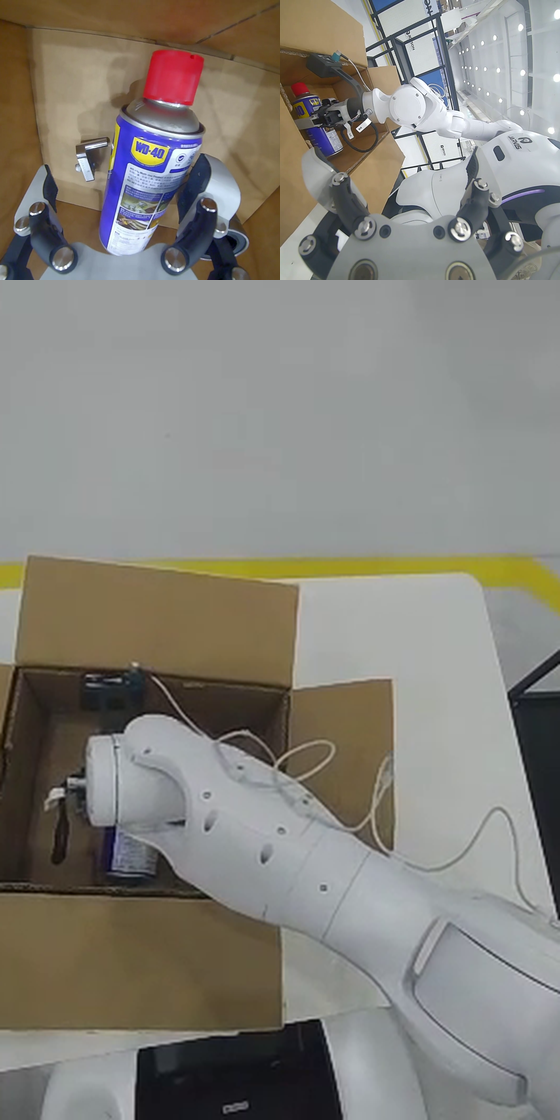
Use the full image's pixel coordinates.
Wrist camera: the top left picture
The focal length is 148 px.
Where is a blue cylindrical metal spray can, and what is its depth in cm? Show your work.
Position in the image: (149, 173)
Endpoints: (114, 132), (187, 171)
Size in the image = sqrt((187 - 114)^2 + (171 - 132)^2) = 83 px
True size: about 5.6 cm
Depth = focal length * true size / size in the image = 148 * 5.6 / 83 = 10.0 cm
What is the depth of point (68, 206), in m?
0.23
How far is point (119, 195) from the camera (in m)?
0.11
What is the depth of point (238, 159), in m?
0.15
